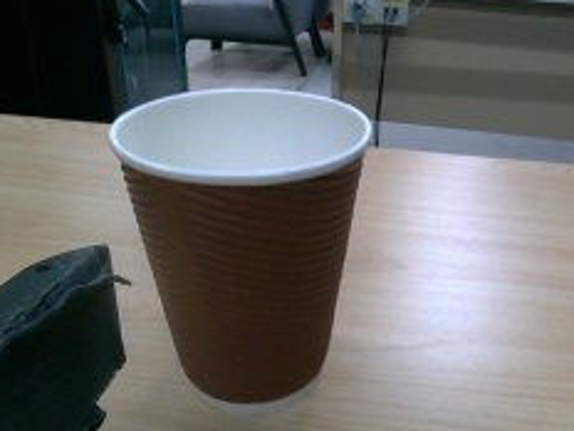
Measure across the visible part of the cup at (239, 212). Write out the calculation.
Actual span ≈ 12.3 cm
Edges: (239, 90), (239, 402)
Apparent span = 402 − 90 = 312 px
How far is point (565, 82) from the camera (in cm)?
142.1
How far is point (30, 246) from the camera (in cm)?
31.4
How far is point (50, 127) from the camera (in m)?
0.48
